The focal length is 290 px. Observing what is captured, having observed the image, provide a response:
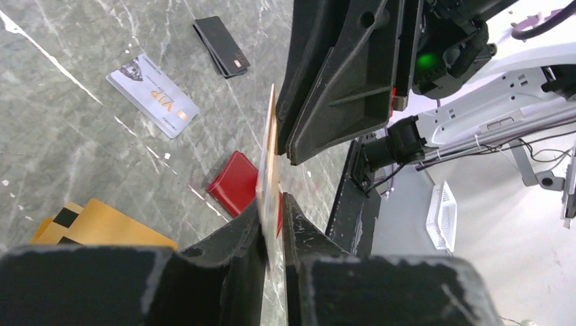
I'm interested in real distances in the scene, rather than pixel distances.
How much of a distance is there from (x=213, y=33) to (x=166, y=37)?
0.254 ft

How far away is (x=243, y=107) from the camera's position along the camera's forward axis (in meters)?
0.425

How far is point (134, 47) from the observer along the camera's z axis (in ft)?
1.060

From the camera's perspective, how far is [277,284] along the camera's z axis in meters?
0.362

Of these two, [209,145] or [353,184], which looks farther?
[353,184]

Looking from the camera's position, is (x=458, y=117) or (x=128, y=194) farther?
(x=458, y=117)

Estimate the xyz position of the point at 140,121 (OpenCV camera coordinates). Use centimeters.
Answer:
(-15.2, -4.3, 30.1)

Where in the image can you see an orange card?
(270, 149)

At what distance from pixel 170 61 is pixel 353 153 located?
41.1 cm

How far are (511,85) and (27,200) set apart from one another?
58.3 centimetres

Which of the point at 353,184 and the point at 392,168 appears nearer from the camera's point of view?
the point at 353,184

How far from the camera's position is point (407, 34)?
0.176 m

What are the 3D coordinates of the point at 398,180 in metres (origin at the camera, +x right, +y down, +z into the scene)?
(0.294, 0.047, 0.783)

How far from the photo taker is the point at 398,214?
2.322ft

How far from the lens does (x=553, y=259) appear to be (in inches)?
53.68

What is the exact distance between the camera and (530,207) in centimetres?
118.2

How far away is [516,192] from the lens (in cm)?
114.5

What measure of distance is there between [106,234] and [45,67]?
0.155 metres
